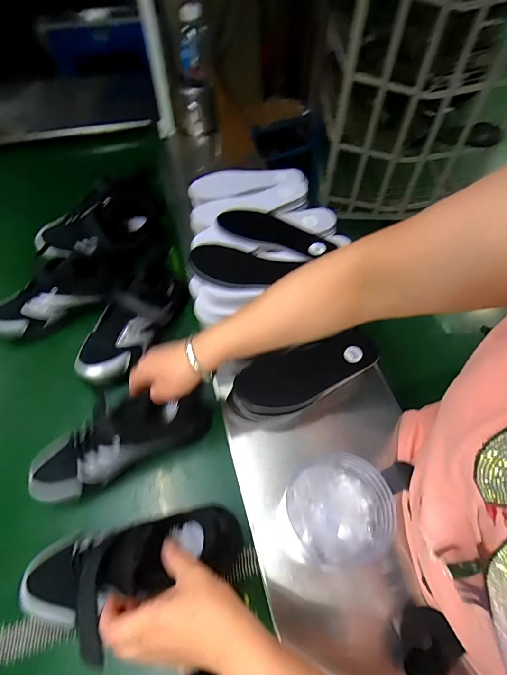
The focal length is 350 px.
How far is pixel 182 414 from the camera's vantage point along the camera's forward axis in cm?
48.5

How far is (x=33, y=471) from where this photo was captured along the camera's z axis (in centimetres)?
41.5

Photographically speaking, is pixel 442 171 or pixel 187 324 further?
pixel 442 171

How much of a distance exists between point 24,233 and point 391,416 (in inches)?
37.14

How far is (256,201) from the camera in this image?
655 millimetres

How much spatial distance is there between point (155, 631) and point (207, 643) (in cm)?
4.6

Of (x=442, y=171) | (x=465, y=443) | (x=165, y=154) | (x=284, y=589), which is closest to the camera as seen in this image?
(x=465, y=443)

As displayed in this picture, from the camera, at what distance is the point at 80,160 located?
1002 mm

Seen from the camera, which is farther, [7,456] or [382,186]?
[382,186]

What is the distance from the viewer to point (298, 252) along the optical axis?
0.530 metres

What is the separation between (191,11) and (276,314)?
91.8cm

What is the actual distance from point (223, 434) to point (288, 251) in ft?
0.946

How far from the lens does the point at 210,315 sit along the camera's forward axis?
1.718 ft

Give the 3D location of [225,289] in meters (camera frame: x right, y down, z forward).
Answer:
(-0.040, -0.069, 0.500)

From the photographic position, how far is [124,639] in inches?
10.69

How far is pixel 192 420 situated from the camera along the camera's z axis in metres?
0.495

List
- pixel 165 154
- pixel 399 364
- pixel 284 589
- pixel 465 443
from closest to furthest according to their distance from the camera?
1. pixel 465 443
2. pixel 284 589
3. pixel 399 364
4. pixel 165 154

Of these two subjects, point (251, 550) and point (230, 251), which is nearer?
point (251, 550)

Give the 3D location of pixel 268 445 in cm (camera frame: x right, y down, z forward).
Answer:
(2.0, 14.9, 47.6)

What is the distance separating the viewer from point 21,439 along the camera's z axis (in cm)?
47.4

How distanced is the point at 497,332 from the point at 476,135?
67.41 inches

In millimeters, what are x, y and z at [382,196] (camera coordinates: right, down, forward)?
(632, -690, 1695)

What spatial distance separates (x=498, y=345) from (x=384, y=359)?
0.287 metres
